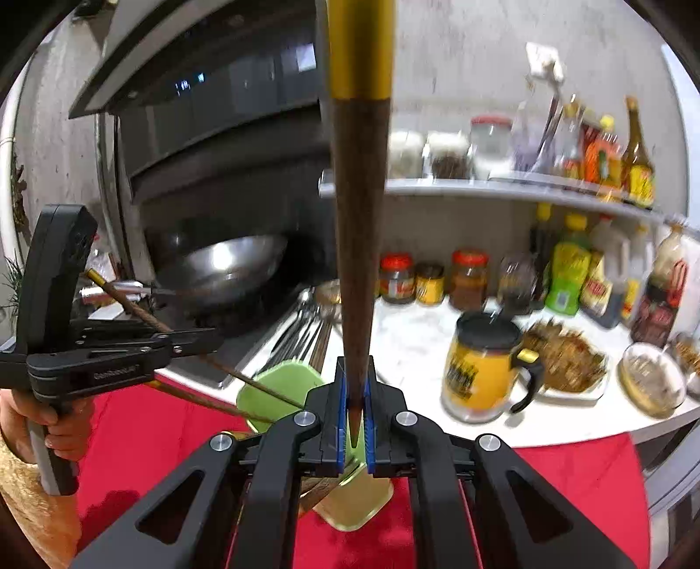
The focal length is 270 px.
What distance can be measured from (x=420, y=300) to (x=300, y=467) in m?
0.597

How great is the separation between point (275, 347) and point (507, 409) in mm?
437

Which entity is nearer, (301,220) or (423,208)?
(423,208)

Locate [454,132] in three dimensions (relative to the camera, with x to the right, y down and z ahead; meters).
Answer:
(0.221, -0.362, 0.478)

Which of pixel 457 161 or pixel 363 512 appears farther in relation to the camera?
pixel 457 161

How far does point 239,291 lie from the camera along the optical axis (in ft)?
1.639

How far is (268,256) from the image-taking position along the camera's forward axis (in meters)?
0.641

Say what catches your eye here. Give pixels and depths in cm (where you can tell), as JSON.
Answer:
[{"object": "green holder", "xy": [285, 390], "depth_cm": 26.3}, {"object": "chopstick", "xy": [131, 307]}]

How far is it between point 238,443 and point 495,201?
633mm

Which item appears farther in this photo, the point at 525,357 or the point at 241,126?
the point at 241,126

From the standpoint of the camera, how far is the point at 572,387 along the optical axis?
299 mm

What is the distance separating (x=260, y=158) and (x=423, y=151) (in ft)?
1.331

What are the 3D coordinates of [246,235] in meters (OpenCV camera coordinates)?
(-0.314, -0.188, 0.738)

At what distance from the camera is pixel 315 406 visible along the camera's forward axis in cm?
8.7

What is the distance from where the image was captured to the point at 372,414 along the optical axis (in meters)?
0.083

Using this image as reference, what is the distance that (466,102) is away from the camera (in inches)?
17.04

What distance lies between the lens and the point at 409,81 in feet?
1.459

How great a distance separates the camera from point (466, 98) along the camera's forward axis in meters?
0.428
